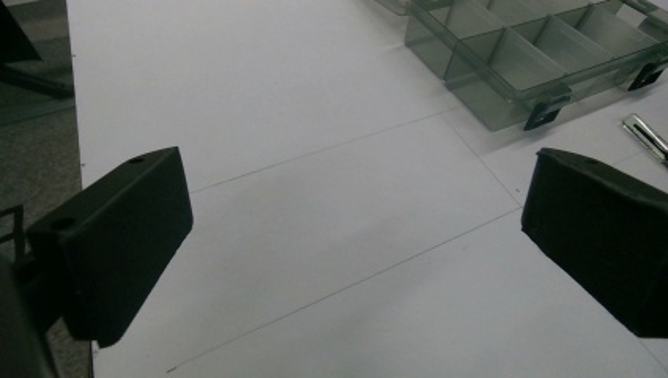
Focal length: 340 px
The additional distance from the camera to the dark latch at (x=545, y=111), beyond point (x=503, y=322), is 5.9 centimeters.
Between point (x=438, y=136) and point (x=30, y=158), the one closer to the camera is point (x=438, y=136).
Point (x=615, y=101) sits 28.5 centimeters from the camera.
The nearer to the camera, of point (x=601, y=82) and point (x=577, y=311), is point (x=577, y=311).
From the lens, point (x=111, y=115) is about 25.1 centimeters away.
